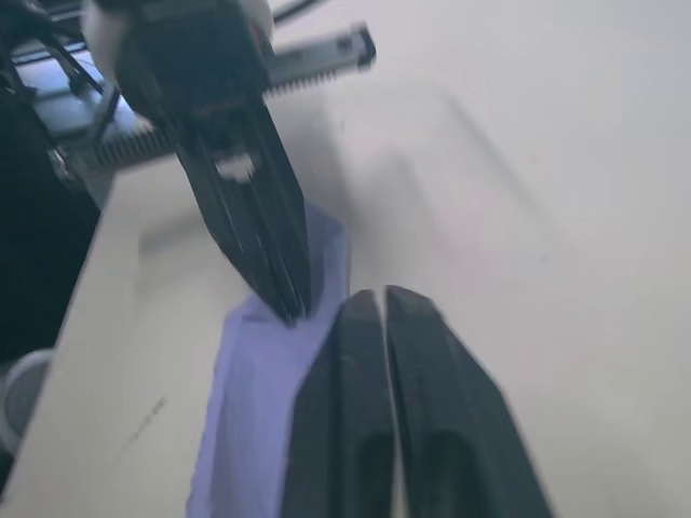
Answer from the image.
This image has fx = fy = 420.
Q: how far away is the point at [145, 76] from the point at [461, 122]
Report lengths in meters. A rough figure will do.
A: 0.14 meters
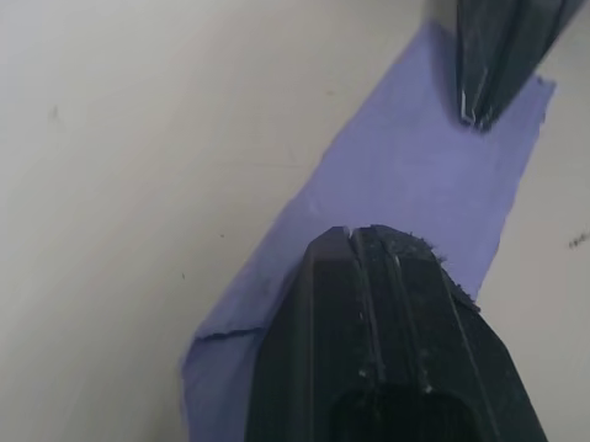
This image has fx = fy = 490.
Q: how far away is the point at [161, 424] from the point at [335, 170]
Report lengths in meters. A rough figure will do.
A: 0.06 meters
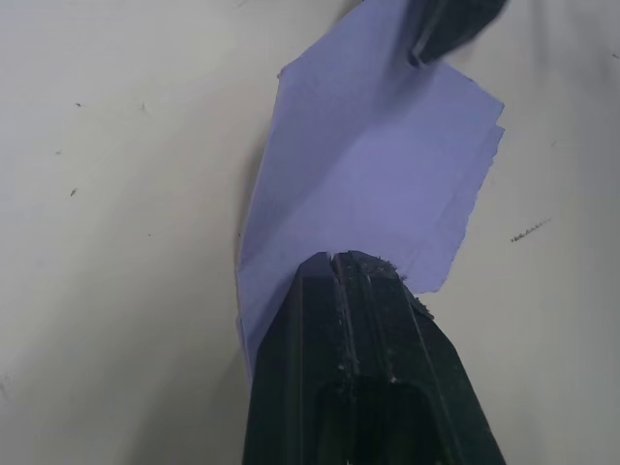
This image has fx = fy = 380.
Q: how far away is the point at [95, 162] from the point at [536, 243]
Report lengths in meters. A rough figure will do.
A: 0.13 meters
